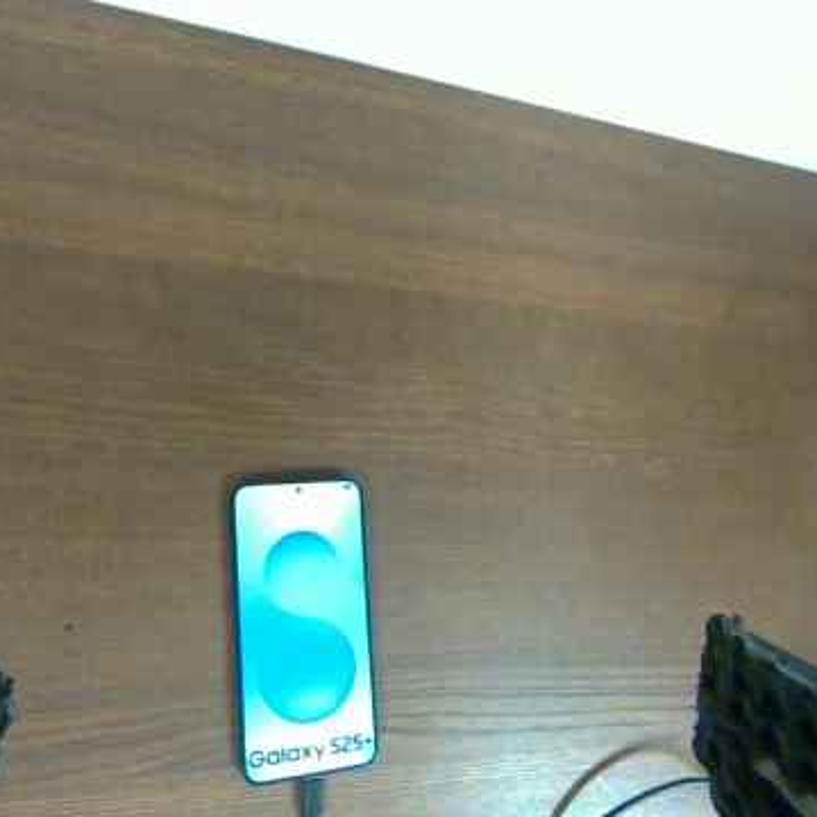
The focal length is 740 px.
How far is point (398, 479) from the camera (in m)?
0.445
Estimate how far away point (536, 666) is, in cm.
45.9
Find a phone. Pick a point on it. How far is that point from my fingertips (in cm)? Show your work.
Where the fingertips would meet: pixel (348, 671), depth: about 9.5 cm
Phone: pixel (300, 559), depth: about 40.8 cm
Ahead = object depth - fingertip depth = 40.8 - 9.5 = 31.3 cm
Right of the fingertips: about -2.9 cm
Down from the fingertips: about 4.9 cm
Straight-line distance = sqrt(ahead^2 + right^2 + down^2) = sqrt(31.3^2 + (-2.9)^2 + 4.9^2) = 31.8 cm
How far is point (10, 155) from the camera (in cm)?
39.5
